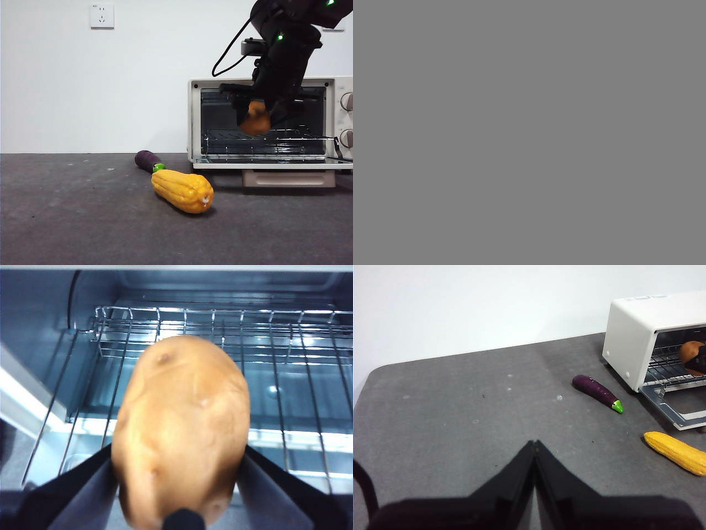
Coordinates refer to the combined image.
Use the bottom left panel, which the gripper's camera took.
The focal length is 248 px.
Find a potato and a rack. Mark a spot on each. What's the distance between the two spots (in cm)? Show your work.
Potato: at (182, 431), depth ≈ 8.2 cm
Rack: at (287, 342), depth ≈ 26.2 cm
Gap across the image ≈ 13.0 cm
Depth gap = 26.2 − 8.2 = 18.0 cm
Distance = √(gap across the image² + depth gap²) = √(13.0² + 18.0²) = 22.2 cm
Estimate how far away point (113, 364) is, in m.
0.255
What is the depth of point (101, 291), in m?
0.255
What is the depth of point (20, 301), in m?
0.145
